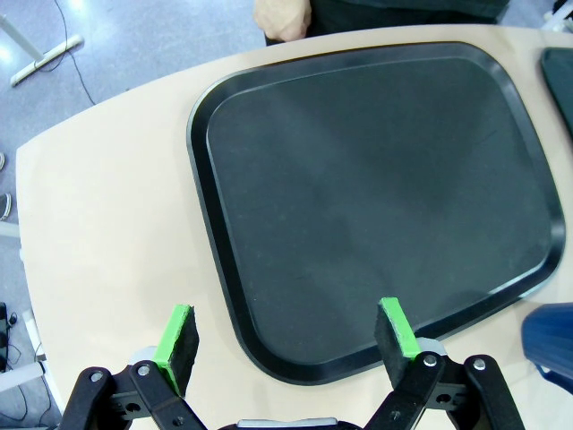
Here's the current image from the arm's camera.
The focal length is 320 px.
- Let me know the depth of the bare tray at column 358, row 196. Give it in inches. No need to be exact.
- Close to 10 in.
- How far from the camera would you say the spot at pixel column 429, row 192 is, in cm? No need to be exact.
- Maybe 26 cm.
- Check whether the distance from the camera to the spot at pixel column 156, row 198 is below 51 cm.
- yep
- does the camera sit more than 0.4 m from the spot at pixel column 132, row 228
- nope
